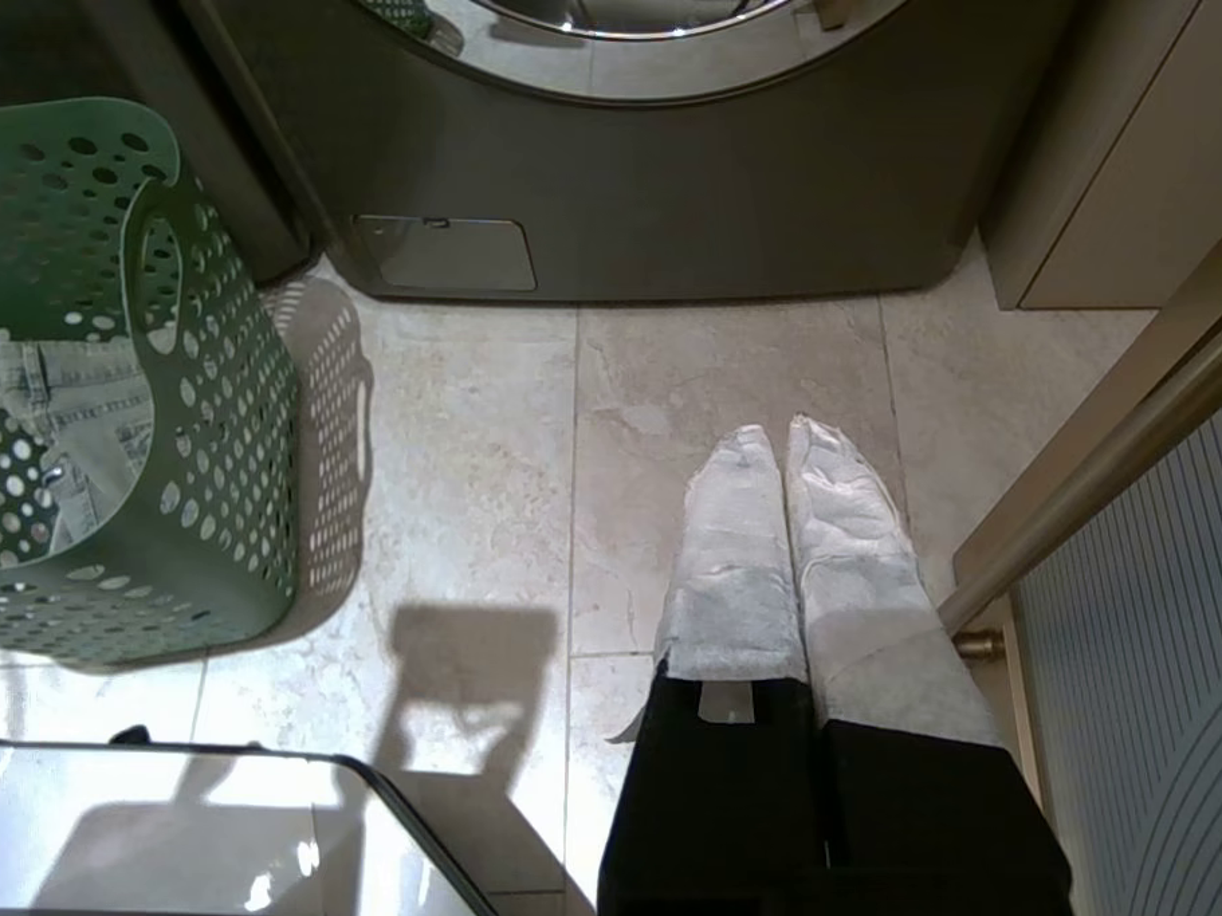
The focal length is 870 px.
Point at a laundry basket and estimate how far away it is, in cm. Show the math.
Position in the image: (34, 223)
Edges: (71, 101), (71, 661)
Apparent size = 661 - 101 = 560 px
Physical size ≈ 44.5 cm
Distance = focal length · physical size / apparent size = 870 · 44.5 / 560 = 69.1 cm
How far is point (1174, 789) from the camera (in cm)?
48.3
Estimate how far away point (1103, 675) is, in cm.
57.0
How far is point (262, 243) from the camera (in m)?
0.899
